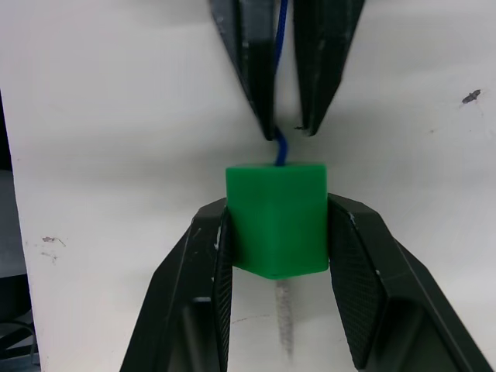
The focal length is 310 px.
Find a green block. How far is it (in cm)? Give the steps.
Position in the image: (276, 203)
Opposite edges: (276, 167), (278, 279)
Apparent size = sqrt((278 - 276)**2 + (279 - 167)**2) = 112 px
Actual size ~ 2.9 cm
Distance from the camera = focal length * actual size / apparent size = 310 * 2.9 / 112 = 8.0 cm
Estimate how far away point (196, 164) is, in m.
0.107
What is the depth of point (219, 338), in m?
0.064
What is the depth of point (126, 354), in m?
0.054
